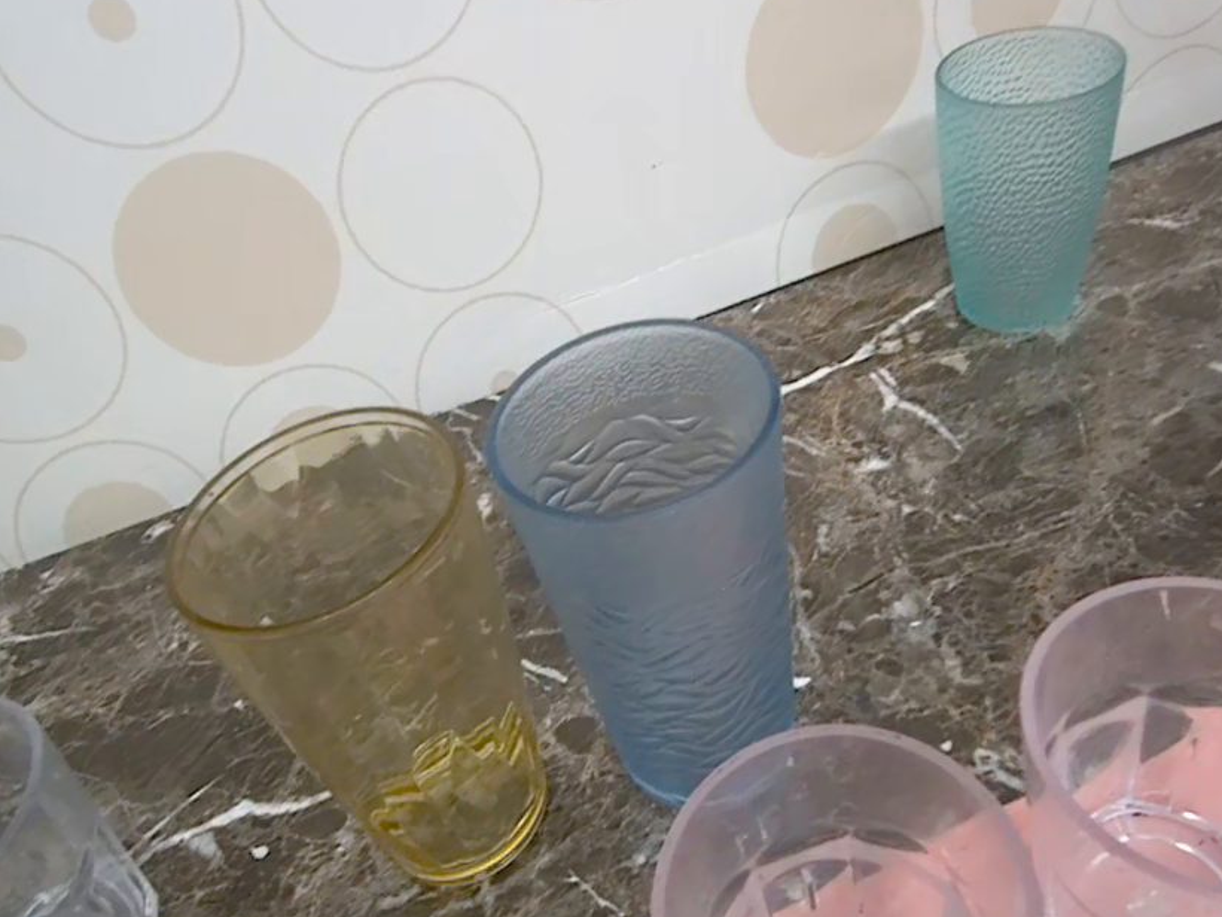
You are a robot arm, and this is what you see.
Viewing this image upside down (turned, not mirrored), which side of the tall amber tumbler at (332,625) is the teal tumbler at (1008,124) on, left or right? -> left
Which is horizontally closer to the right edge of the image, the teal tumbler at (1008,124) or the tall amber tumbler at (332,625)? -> the teal tumbler
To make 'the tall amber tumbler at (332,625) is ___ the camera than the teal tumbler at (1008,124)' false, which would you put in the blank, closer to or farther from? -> farther from
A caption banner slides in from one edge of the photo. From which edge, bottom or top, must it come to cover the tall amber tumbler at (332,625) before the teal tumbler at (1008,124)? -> bottom
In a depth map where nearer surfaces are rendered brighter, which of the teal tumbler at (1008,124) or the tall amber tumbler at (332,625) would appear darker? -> the teal tumbler
